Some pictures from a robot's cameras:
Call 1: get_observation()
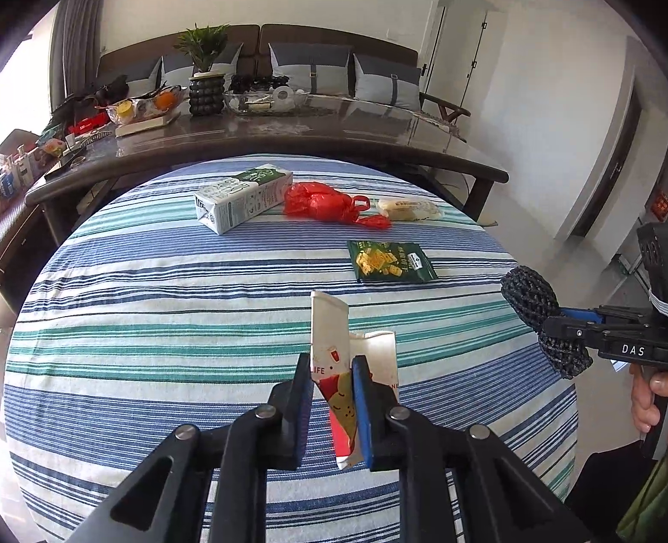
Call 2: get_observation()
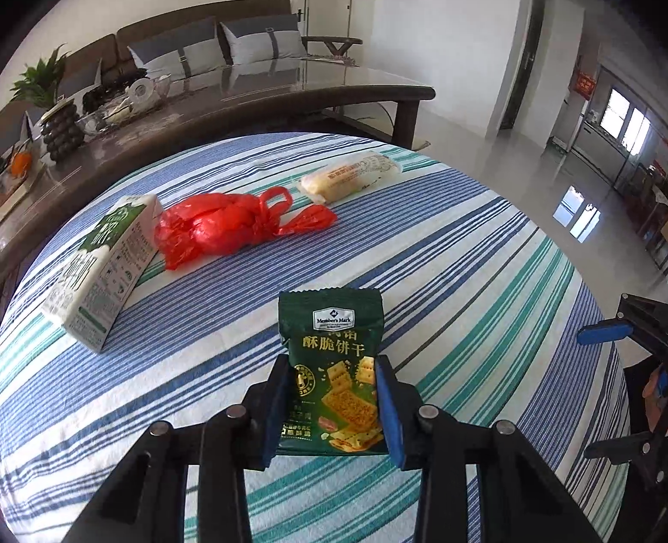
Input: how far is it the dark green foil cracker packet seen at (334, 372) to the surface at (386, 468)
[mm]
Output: about 56 mm
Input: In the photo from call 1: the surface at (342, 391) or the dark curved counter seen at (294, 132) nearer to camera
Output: the surface at (342, 391)
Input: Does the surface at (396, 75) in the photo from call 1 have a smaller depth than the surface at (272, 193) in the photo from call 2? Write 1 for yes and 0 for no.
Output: 0
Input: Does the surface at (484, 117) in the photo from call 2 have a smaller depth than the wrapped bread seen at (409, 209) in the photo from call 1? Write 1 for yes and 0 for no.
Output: 0
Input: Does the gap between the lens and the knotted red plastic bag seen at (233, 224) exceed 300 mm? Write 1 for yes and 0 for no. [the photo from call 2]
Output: 0
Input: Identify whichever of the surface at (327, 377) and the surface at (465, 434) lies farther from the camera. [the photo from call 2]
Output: the surface at (327, 377)
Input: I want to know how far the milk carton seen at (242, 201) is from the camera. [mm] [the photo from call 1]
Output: about 264 mm
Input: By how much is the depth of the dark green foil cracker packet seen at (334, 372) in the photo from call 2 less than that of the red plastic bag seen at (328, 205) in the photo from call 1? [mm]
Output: 180 mm
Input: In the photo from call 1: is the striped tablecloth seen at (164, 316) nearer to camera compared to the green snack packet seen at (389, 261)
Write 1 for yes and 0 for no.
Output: 1
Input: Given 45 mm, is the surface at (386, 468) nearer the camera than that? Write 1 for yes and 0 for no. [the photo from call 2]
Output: 0
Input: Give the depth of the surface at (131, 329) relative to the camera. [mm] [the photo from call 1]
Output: about 163 mm
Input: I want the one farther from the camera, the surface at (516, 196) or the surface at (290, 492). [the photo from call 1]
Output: the surface at (516, 196)
